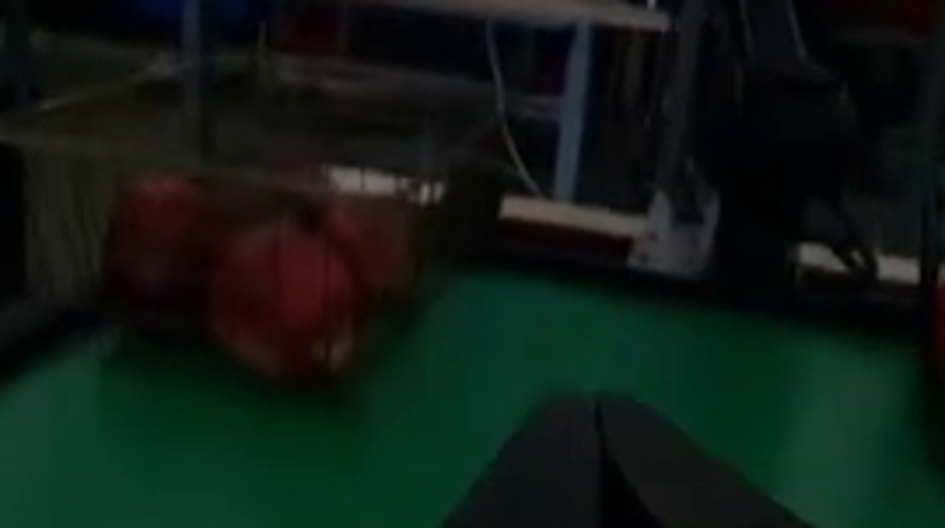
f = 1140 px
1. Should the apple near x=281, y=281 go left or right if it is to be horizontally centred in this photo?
right
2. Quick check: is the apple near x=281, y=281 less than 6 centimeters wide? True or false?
false
